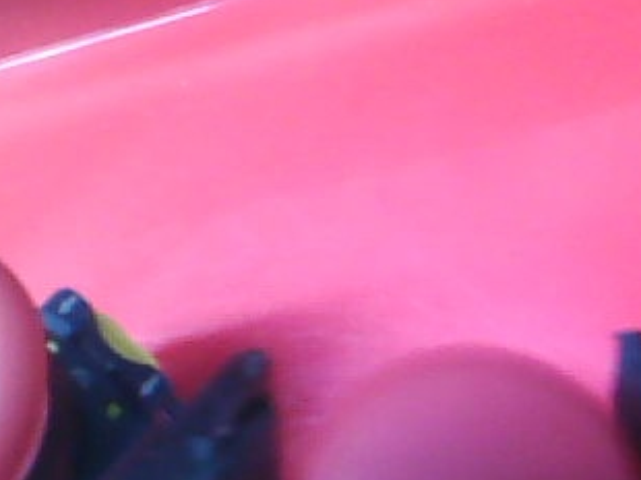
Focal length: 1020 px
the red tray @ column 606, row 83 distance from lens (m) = 0.20
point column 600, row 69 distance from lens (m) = 0.20
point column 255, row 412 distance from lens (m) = 0.10
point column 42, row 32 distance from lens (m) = 0.22
